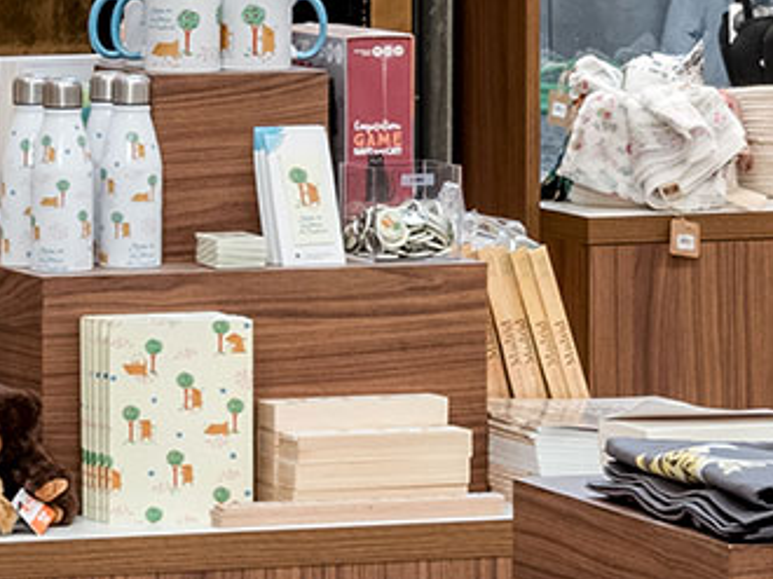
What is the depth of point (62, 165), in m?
5.89
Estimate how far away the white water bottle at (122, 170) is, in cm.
594.9
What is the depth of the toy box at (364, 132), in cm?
624.2
